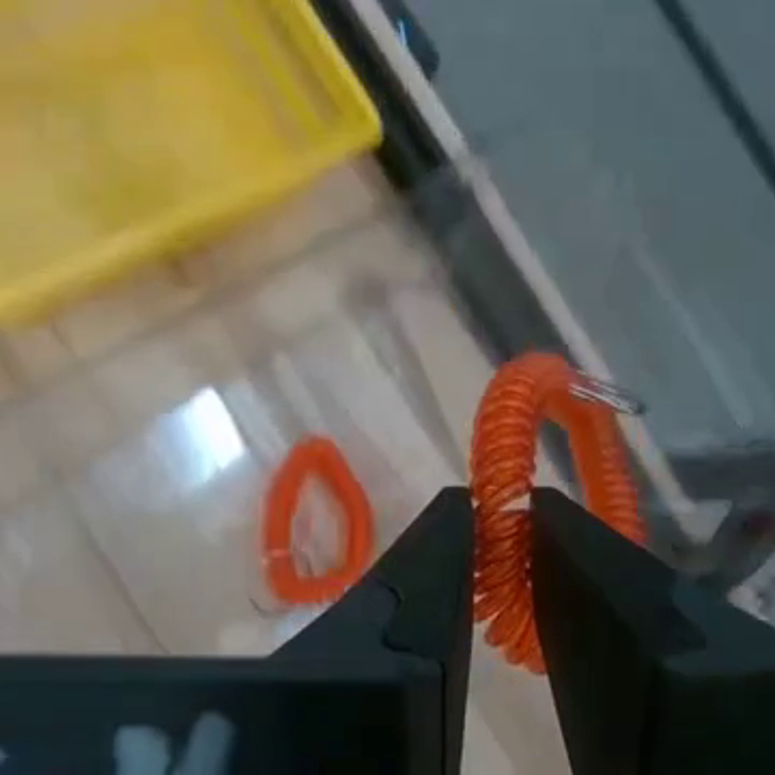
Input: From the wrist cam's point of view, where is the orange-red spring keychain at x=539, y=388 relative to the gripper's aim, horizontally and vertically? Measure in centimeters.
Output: right 0.8, up 1.0
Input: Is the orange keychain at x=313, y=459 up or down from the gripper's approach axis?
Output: down
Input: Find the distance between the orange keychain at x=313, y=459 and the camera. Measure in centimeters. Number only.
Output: 26.3
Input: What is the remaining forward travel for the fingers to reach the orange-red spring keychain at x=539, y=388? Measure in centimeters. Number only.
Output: 2.6
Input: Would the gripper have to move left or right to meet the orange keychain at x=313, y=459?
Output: left
